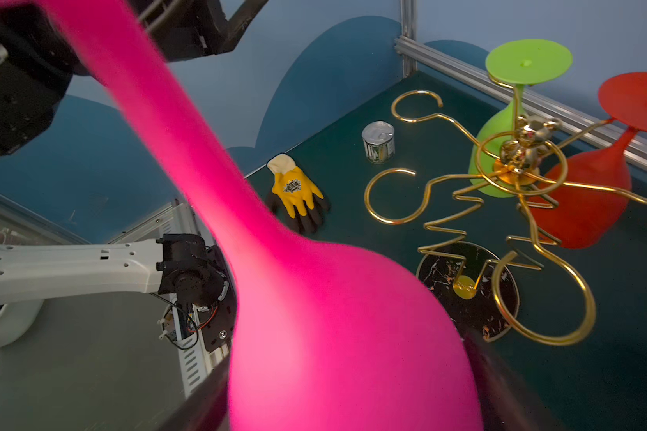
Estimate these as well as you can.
Checking: how far is the small metal can from my camera right now? Report lengths in inches.

That's 23.8 in.

width of the small metal can? Report lengths in inches.

Roughly 2.8 in.

Kindly provide the distance between the glove near (295,188) and the small metal can near (377,142). Report lengths in inches.

Around 8.5 in, point to point.

From the camera's point of view, which is nearer: the rack or the glove?

Should be the rack.

